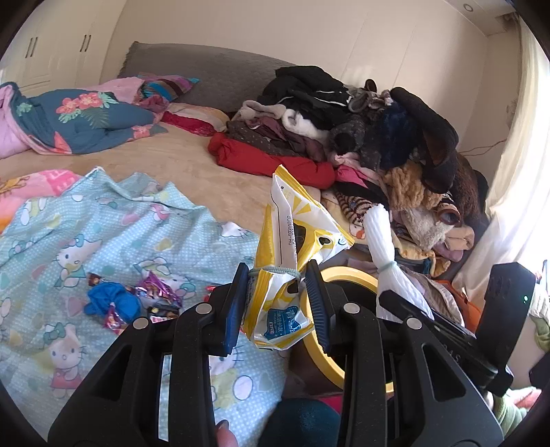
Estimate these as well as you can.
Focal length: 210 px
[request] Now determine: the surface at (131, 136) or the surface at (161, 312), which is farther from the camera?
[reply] The surface at (131, 136)
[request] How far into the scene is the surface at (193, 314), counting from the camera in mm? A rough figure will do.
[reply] Approx. 72 mm
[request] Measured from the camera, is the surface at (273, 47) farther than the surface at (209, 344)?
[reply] Yes
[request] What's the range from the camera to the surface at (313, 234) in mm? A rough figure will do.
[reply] Approx. 127 mm
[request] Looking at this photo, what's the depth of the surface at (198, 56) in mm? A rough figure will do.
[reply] Approx. 1221 mm
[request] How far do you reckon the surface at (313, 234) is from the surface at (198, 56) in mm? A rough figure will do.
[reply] Approx. 1797 mm
